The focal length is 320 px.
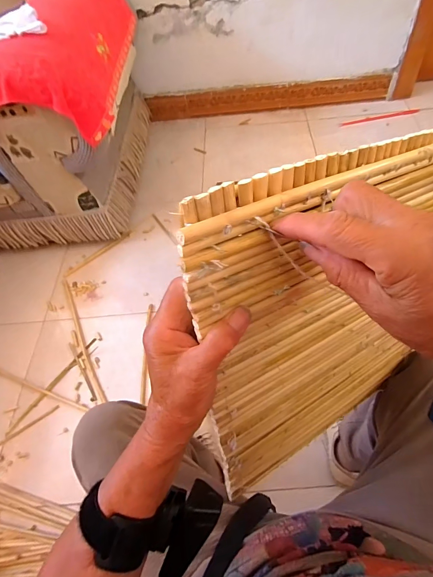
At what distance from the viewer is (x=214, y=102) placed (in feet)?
4.69

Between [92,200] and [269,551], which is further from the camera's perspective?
[92,200]

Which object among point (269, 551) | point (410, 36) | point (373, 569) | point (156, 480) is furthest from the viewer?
point (410, 36)

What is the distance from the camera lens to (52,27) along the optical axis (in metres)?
0.79

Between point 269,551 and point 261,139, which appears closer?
point 269,551

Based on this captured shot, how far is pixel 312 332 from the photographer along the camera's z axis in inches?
11.59

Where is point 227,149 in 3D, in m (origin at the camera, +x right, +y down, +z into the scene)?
(0.065, -0.611, 1.377)

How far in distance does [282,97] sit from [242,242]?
147.3 cm

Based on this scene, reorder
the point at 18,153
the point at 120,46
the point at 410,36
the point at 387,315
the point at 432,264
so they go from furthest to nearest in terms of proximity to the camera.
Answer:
the point at 410,36 > the point at 120,46 > the point at 18,153 > the point at 387,315 > the point at 432,264

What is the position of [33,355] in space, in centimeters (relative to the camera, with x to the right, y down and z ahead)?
(-51.9, 19.1, 102.6)

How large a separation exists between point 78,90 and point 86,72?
0.07m

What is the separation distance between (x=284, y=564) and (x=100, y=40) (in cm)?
117.2

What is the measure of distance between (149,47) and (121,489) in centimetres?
152.7

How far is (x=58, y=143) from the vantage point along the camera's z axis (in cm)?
86.1

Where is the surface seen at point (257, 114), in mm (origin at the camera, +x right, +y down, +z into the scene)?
(205, -801, 1431)

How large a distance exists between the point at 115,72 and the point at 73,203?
399 mm

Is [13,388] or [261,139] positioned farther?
[261,139]

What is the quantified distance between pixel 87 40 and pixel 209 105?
698 millimetres

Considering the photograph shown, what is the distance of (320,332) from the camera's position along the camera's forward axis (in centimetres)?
29.9

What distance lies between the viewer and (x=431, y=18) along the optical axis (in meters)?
1.08

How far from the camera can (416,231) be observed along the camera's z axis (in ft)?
0.47

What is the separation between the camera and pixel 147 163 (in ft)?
4.46

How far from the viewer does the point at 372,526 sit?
37.0 centimetres
